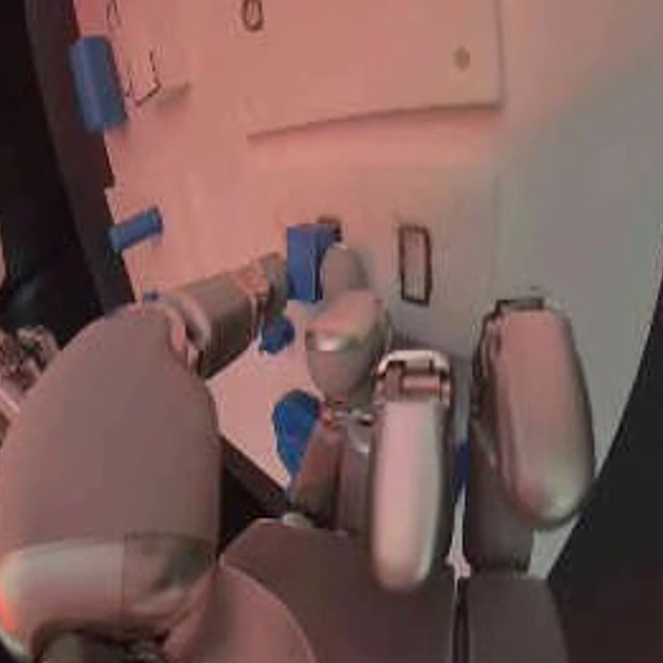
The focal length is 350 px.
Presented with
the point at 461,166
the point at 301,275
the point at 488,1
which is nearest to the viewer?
the point at 488,1

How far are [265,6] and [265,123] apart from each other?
37mm

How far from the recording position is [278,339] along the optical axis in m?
0.17

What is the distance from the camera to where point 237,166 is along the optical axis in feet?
0.50

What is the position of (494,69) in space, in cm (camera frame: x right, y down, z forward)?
(4.4, -5.2, 7.5)

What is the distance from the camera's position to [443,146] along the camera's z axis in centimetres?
9.6

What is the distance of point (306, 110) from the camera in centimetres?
11.5

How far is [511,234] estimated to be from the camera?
3.68 inches

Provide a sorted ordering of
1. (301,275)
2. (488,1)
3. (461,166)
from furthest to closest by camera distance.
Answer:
1. (301,275)
2. (461,166)
3. (488,1)

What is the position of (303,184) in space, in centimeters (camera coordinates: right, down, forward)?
(-1.0, -4.8, 13.4)

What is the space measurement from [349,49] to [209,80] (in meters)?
0.08

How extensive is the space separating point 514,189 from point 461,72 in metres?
0.03

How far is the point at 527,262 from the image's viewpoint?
94mm

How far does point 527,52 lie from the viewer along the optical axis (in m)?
0.07

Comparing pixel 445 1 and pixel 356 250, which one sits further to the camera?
pixel 356 250

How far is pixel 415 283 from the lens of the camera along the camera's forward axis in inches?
4.62

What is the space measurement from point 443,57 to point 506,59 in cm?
1.7

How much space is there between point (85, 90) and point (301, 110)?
0.619ft

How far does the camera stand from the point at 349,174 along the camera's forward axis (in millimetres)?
119

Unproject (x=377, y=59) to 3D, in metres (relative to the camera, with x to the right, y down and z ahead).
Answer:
(0.016, -0.065, 0.092)

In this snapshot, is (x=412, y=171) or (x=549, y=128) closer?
(x=549, y=128)

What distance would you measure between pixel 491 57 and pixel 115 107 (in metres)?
0.24
